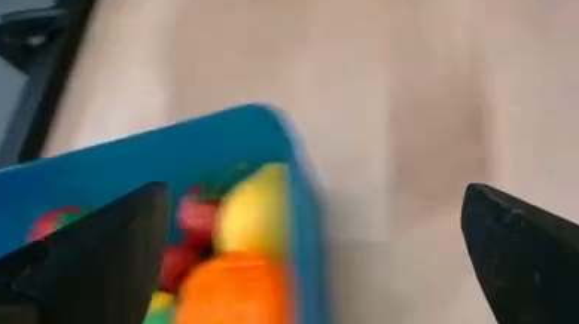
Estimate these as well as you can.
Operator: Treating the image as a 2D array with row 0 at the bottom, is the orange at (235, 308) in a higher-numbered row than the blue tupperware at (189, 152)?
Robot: No
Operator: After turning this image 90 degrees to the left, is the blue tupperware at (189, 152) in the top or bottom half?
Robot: Bottom
